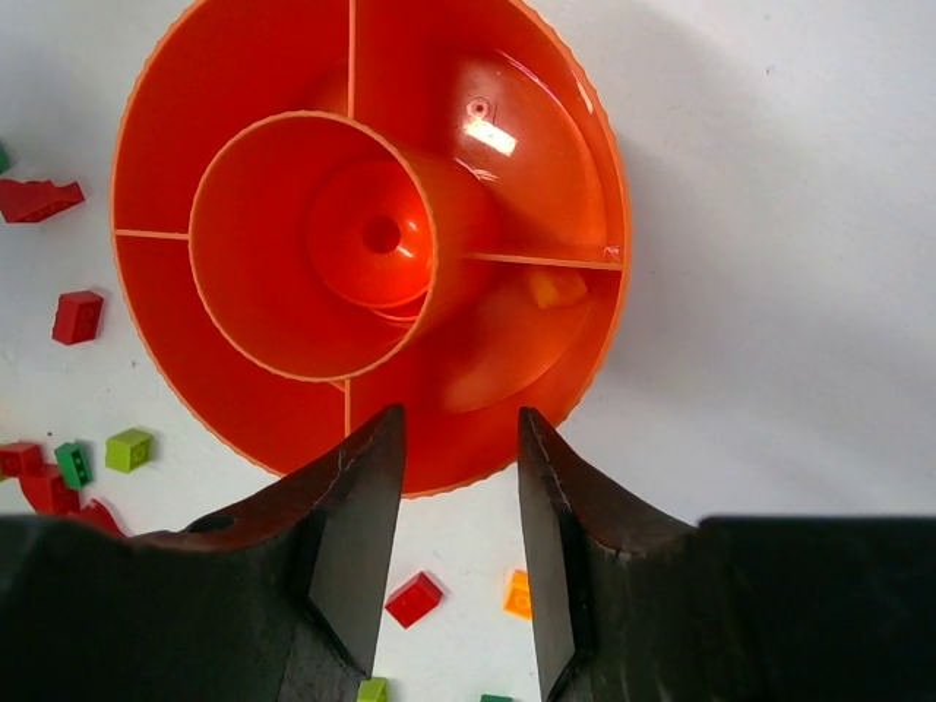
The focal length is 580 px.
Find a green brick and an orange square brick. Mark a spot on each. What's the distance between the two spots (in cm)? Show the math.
Green brick: at (127, 449), depth ≈ 28.1 cm
Orange square brick: at (518, 603), depth ≈ 26.9 cm
Difference across the image ≈ 20.4 cm
Depth difference = 28.1 − 26.9 = 1.2 cm
Distance = √(difference across the image² + depth difference²) = √(20.4² + 1.2²) = 20.4 cm
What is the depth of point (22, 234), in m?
0.281
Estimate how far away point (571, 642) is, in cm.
6.2
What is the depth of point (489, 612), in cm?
28.2
